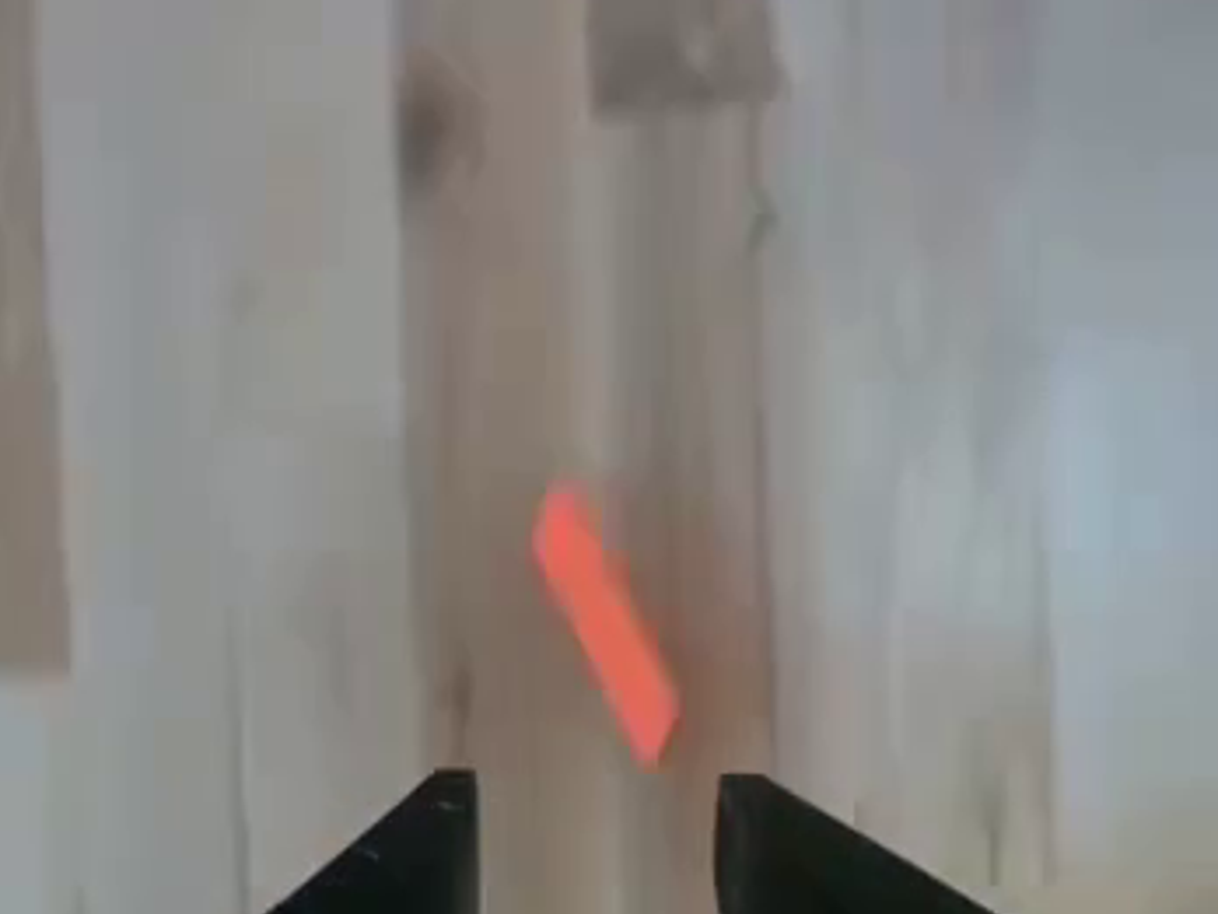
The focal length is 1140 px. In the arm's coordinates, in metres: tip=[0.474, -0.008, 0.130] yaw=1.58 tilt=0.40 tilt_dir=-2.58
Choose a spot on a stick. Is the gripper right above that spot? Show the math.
Stick: at (603, 621)
Where the gripper would land: (681, 701)
Offset right in the image ≈ -0.017 m
Offset up in the image ≈ 0.017 m
Image right, in the arm's axes = (cos(yaw), sin(yaw)) = (cos(1.58), sin(1.58)) = (-0.009, 1.000)
Image up, in the arm's axes = (-sin(yaw), cos(yaw)) = (-1.000, -0.009)
Move = offset right * image right + offset up * image up = -0.017 * (-0.009, 1.000) + 0.017 * (-1.000, -0.009) = (-0.017, -0.017) m
Goal = tip + move = (0.474, -0.008) + (-0.017, -0.017) = (0.457, -0.025) m
Distance to move = sqrt((-0.017)^2 + (-0.017)^2) = 0.024 m
Lined up (within 0.02 m)? 0.024 >= 0.02, so no
